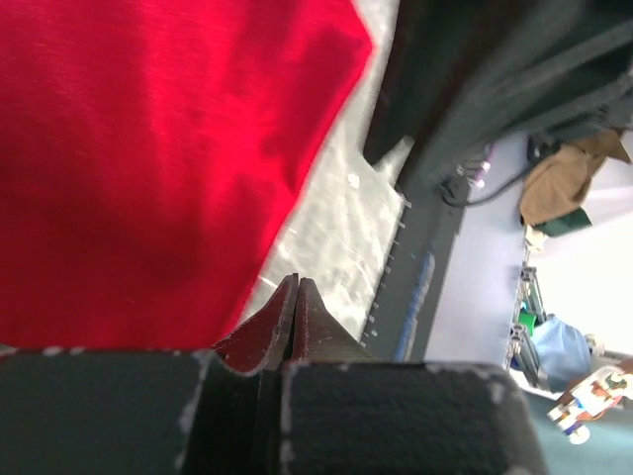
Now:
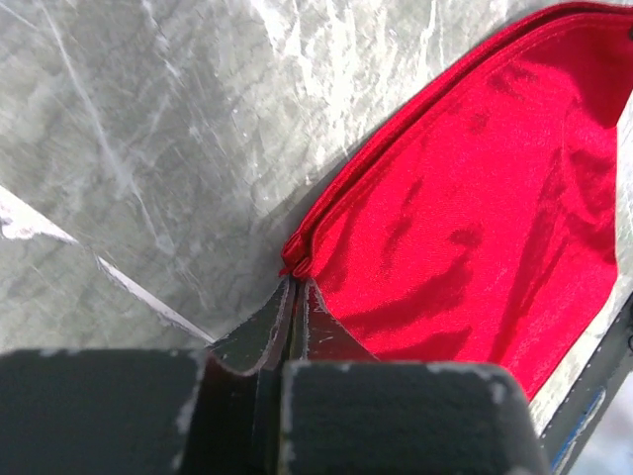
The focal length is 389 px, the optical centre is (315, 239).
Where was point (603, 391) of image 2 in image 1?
[431, 256]
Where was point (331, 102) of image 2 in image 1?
out of view
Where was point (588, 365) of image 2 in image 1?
[402, 225]
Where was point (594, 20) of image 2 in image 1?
out of view
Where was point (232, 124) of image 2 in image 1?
out of view
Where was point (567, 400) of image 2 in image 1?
[388, 270]
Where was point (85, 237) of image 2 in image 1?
out of view
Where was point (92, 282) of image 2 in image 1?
out of view
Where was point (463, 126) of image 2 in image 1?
out of view
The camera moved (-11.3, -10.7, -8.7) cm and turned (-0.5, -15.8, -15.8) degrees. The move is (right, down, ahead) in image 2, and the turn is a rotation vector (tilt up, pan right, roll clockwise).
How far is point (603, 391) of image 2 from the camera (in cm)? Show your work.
Same point in image 1: (431, 256)
Lens distortion: small
Corrected for the turn = (431, 256) rotated by (0.5, 15.8, 15.8) degrees = (550, 306)
Parallax in y = 306 - 391 = -85 px
Pixels from centre = 306 - 239 = 67 px
Depth = (focal length × move down - pixels from centre × move ahead) / parallax = (389 × (-10.7) - 67 × (-8.7)) / (-85) = (-4162.3 - (-582.9)) / (-85) = -3579.4 / (-85) = 42.1 cm
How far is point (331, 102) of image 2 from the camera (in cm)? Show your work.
Same point in image 1: out of view, so can't triangulate
Depth ≈ 14.4 cm
